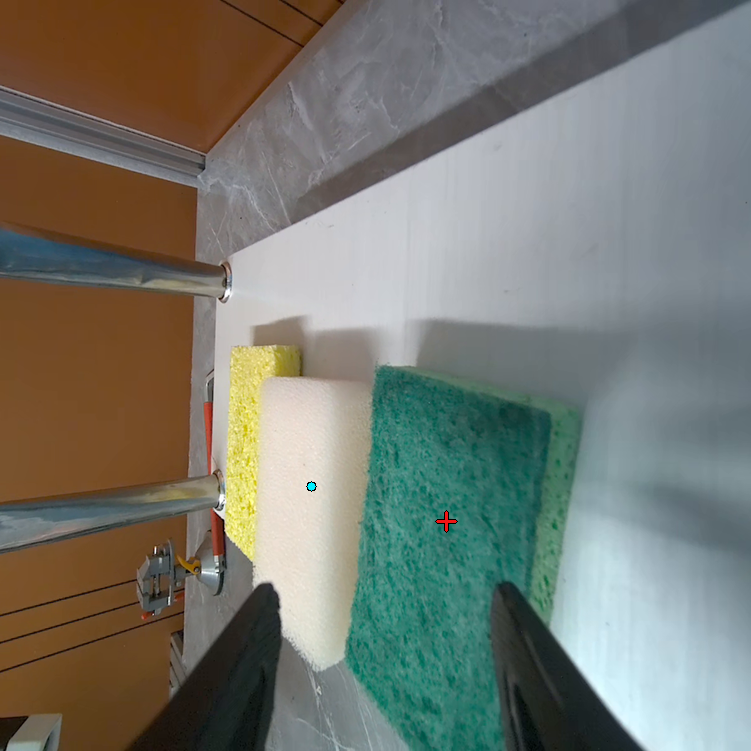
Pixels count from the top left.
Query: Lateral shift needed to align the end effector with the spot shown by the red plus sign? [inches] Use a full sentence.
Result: The horizontal offset in the image from the tool tip to the spot shown by the red plus sign is 0.7 in right.
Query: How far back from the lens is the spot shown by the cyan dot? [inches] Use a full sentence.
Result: The spot shown by the cyan dot sits 7.3 in from the camera.
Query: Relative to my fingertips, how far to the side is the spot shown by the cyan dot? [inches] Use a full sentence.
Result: The lateral move that lines the hand up with the spot shown by the cyan dot is 1.3 in left.
